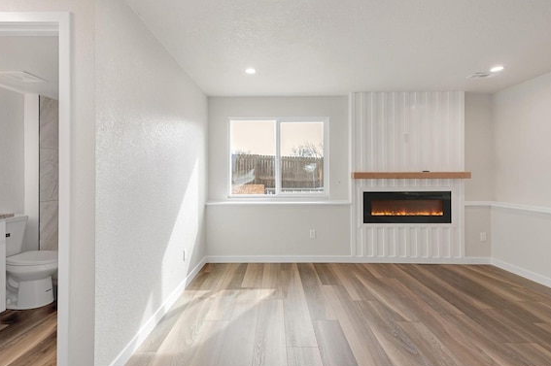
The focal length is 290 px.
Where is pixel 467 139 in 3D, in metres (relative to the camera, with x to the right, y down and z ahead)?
(2.92, -0.67, 4.52)

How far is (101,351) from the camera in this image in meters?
1.75

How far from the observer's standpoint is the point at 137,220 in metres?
2.18

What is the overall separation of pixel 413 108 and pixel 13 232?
5.31m

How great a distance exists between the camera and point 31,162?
10.9ft

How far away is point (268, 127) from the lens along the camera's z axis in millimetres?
4760

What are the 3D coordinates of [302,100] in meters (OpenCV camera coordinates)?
(0.43, -1.32, 4.67)

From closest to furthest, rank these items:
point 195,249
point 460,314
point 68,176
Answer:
1. point 68,176
2. point 460,314
3. point 195,249

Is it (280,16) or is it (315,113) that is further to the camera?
(315,113)

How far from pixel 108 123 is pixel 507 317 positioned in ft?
11.9

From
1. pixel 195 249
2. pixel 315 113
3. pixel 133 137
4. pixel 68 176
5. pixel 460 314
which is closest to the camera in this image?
pixel 68 176

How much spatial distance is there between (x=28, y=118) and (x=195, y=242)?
2406 millimetres

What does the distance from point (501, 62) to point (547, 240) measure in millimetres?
2159

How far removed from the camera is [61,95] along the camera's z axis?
1.60 metres

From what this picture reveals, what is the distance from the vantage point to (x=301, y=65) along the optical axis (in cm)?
325

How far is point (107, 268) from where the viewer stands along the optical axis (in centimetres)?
178

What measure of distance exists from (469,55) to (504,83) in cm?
144

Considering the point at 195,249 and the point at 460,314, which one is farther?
the point at 195,249

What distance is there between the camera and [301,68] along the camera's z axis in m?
3.34

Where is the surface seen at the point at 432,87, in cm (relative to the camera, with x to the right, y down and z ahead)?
(222, -135, 417)

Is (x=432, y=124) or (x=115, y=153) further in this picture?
(x=432, y=124)

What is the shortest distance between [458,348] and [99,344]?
2459 mm

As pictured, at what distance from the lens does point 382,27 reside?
240 centimetres
